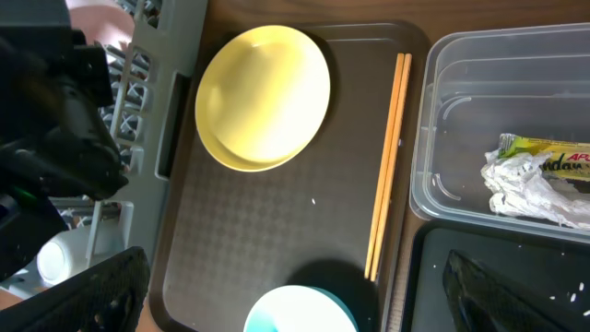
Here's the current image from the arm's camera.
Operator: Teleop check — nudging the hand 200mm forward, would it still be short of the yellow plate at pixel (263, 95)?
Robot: Yes
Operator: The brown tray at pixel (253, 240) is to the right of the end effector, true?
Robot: No
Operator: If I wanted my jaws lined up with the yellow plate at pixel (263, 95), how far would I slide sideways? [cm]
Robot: Roughly 4cm left.
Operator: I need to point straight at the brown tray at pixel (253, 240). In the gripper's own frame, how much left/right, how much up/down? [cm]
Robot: Go 5cm left and 16cm down.
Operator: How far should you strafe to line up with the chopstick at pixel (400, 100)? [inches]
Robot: My estimate is 4in right.
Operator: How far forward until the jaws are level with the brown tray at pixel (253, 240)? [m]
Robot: The brown tray at pixel (253, 240): 0.22m.
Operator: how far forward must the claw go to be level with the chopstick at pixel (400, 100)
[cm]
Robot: That'd be 24cm.
